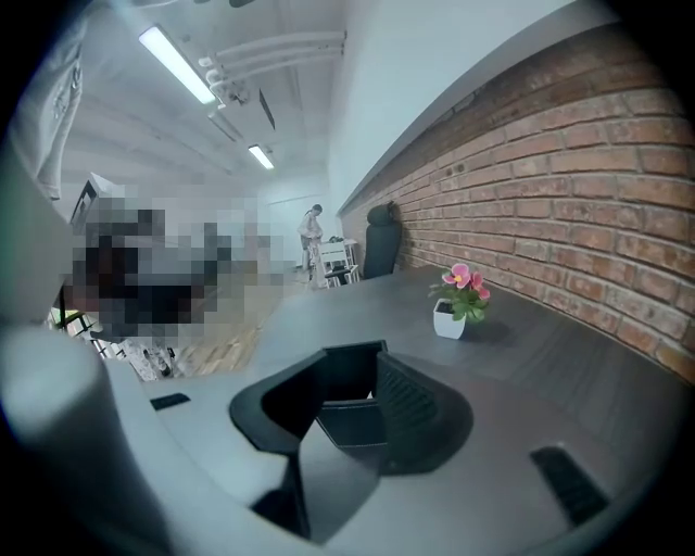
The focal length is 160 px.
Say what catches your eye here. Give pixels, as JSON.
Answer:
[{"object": "holder", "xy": [350, 421]}, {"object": "brick wall", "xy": [565, 174]}]

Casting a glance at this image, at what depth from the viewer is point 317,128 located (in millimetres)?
2599

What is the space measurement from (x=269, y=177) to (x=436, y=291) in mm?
5048

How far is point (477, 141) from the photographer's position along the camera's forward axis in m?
0.394

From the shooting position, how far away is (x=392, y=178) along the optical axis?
1.104 m

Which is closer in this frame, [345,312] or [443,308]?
[443,308]

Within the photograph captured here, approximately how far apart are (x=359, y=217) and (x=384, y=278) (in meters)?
1.782

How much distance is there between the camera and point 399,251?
4.295ft

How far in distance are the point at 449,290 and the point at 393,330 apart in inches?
6.95

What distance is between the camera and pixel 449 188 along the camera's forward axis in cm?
61.7

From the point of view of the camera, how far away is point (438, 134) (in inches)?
21.63

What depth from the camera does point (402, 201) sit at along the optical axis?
3.485ft

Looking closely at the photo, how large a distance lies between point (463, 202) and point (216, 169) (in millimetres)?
5538

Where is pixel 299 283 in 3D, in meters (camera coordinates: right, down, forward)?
(-1.207, 0.229, 3.717)

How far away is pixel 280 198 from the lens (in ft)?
13.396

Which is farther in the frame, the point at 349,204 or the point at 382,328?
the point at 349,204

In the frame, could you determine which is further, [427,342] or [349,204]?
[349,204]

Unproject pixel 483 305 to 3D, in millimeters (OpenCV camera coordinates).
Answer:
(255, 61, 262)
